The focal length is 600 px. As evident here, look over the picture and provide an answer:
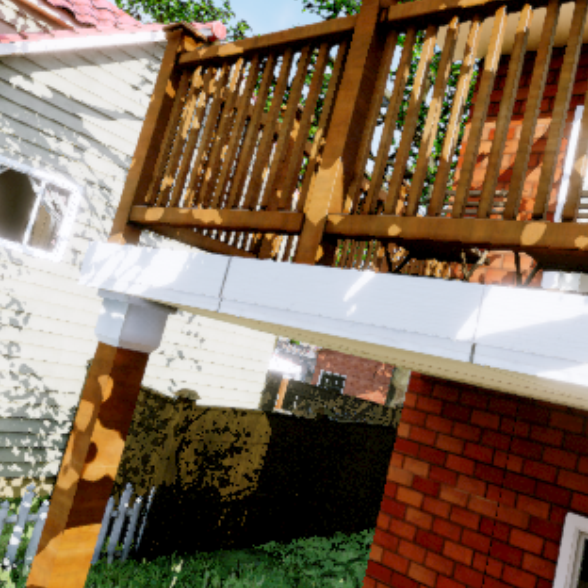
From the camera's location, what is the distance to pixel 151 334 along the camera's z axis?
9.22 feet

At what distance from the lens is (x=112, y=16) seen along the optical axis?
12.3 m

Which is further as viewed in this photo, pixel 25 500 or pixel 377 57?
pixel 25 500

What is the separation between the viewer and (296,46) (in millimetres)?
2370

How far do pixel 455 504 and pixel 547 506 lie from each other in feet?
2.38

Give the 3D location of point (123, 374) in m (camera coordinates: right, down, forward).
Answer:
(-0.72, 0.35, 2.76)

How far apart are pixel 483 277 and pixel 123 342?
3.07 meters

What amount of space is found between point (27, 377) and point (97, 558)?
11.8 ft

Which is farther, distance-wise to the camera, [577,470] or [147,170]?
[577,470]

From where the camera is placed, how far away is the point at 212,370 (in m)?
13.8

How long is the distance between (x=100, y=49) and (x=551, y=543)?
1083 centimetres

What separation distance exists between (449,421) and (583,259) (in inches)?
92.1

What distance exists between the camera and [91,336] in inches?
465

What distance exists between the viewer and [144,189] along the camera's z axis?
9.44 feet

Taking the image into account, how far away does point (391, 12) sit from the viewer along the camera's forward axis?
203cm

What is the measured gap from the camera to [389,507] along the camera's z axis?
4876 mm

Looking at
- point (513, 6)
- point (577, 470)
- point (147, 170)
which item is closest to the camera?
point (513, 6)

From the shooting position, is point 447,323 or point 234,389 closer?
point 447,323

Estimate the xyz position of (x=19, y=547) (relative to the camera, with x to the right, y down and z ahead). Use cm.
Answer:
(-363, 342, 883)

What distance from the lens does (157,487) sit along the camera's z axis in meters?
9.50

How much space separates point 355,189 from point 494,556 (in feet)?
11.1

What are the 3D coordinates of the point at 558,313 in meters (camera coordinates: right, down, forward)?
(0.62, 0.05, 1.33)

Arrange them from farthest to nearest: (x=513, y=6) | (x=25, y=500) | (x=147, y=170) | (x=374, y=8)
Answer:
(x=25, y=500) → (x=147, y=170) → (x=374, y=8) → (x=513, y=6)
